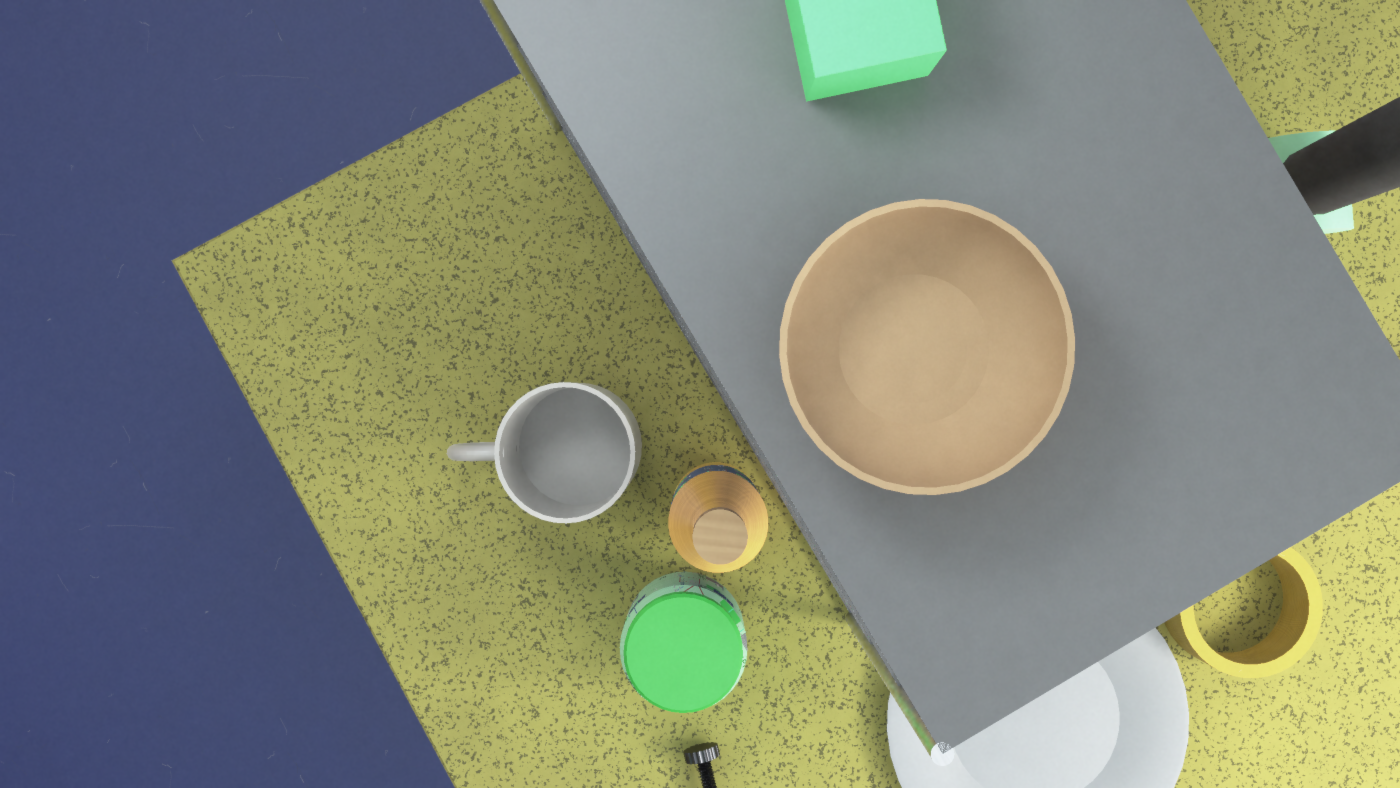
Of the jar at (x=683, y=642) and the bowl at (x=927, y=347), the one sitting further away is the jar.
Between the mug at (x=562, y=451) and the bottle at (x=717, y=518), the object deeper in the scene is the mug.
The camera sees the point at (x=1029, y=712) at a depth of 43.6 inches.
